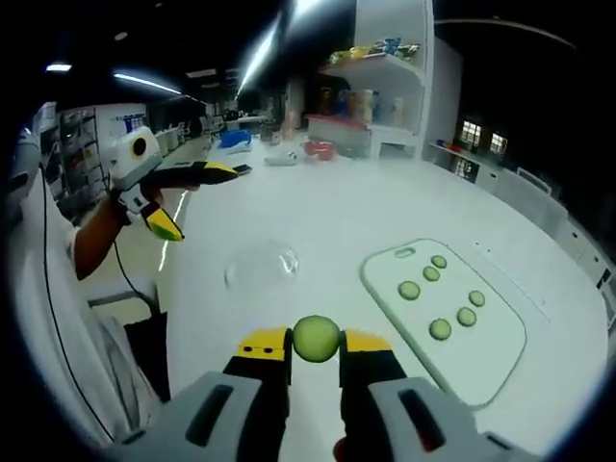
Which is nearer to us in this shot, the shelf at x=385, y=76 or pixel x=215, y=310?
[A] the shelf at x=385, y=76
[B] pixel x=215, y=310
[B]
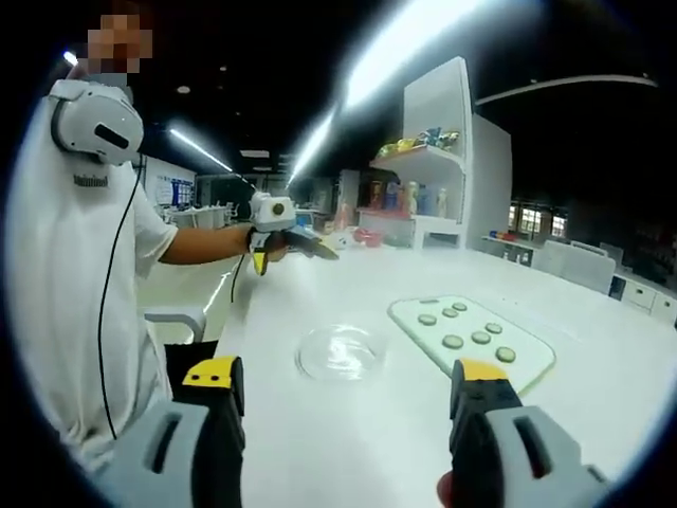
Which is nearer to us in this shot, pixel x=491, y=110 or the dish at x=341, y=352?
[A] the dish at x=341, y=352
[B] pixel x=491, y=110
[A]
